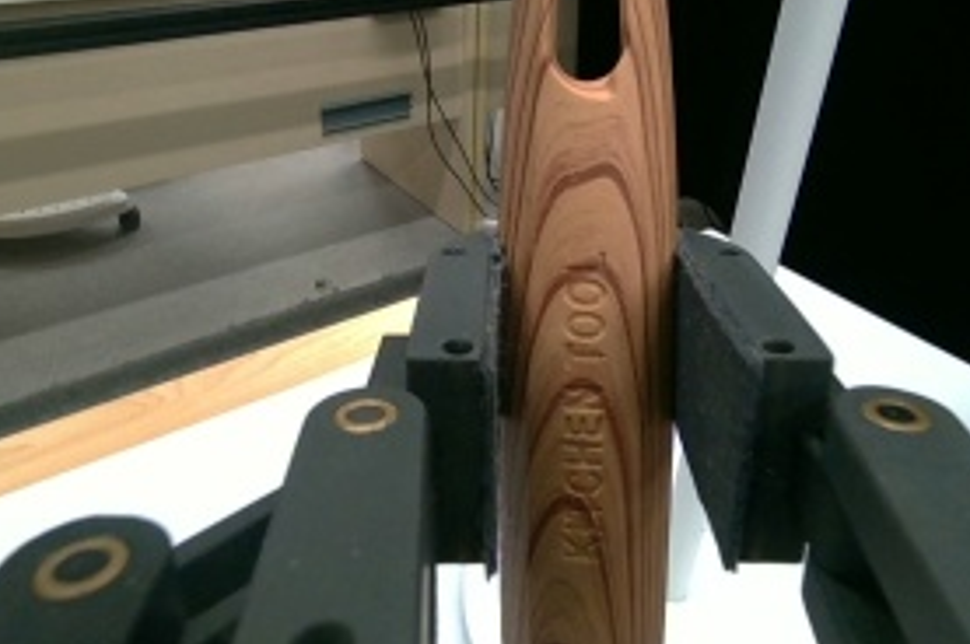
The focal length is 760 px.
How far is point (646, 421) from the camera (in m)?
0.096
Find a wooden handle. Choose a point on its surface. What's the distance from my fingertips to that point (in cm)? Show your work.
Where the fingertips would meet: at (569, 302), depth ≈ 11.4 cm
Wooden handle: at (590, 267), depth ≈ 9.4 cm
Forward = object depth − fingertip depth = 9.4 − 11.4 = -2.0 cm
Right of the fingertips ≈ 0.1 cm
Down from the fingertips ≈ -0.6 cm
Total distance = √(forward² + right² + down²) = √((-2.0)² + 0.1² + (-0.6)²) = 2.1 cm
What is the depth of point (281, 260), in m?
1.844
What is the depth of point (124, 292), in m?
1.713
